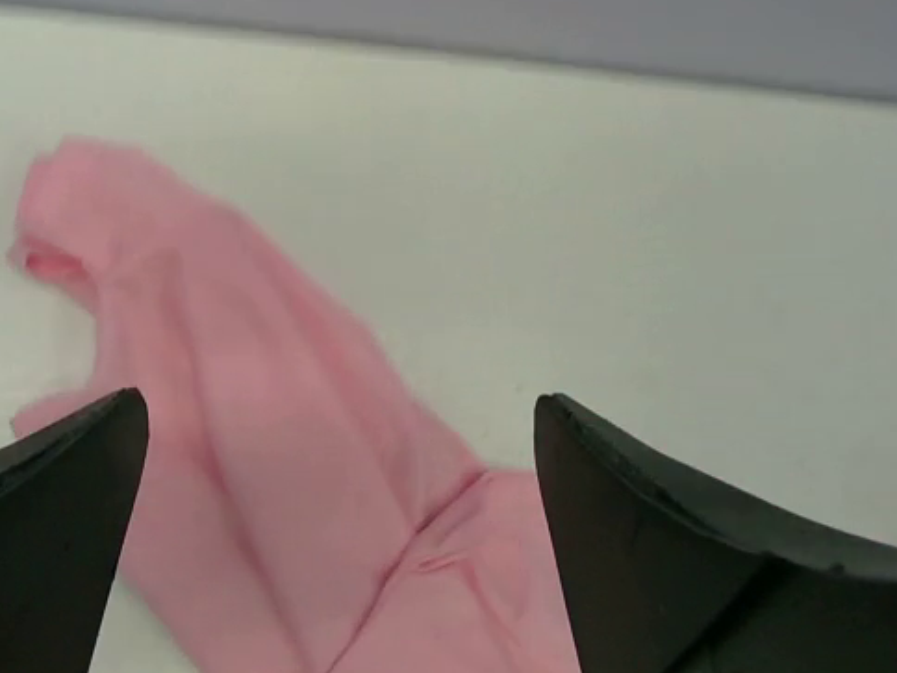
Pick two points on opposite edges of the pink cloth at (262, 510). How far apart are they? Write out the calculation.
True span ≈ 17.9 cm
Endpoints: (154, 610), (402, 384)
Apparent span = √((402 - 154)² + (610 - 384)²) = 336 px
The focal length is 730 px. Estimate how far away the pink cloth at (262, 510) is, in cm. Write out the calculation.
Distance = focal length · true span / apparent span = 730 · 17.9 / 336 = 38.9 cm
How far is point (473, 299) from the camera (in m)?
0.461
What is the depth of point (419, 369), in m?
0.437
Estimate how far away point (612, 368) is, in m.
0.485
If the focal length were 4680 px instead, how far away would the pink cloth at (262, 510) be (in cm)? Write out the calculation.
Distance = focal length · true span / apparent span = 4680 · 17.9 / 336 = 249.3 cm
